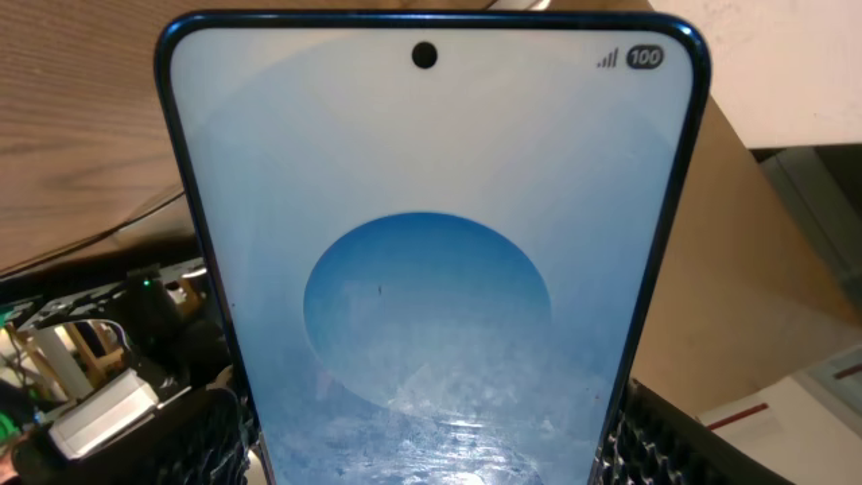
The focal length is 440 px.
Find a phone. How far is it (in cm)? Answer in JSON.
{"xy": [433, 155], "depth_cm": 6.8}
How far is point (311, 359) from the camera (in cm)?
8.6
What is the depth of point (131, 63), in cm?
23.2
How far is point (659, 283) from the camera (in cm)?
85.0
